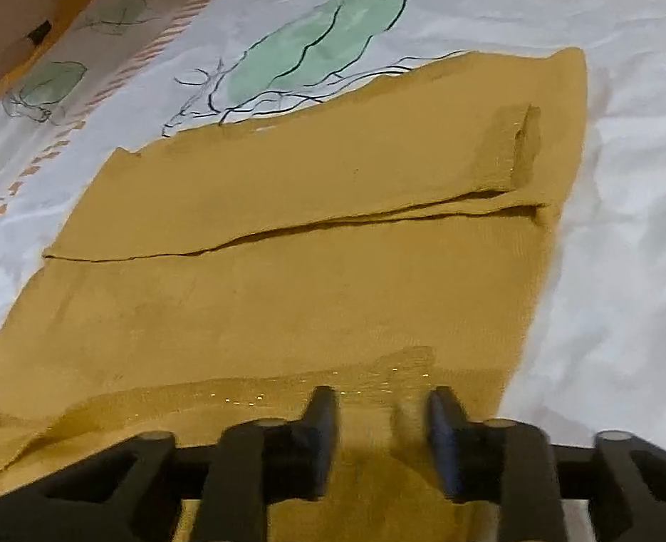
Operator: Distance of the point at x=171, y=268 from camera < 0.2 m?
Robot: No.
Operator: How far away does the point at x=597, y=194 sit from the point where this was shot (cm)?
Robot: 21.9 cm.
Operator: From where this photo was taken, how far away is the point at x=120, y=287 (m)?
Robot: 0.333 m.
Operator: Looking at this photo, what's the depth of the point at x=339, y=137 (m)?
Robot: 0.330 m.
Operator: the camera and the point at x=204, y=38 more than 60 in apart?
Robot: No.
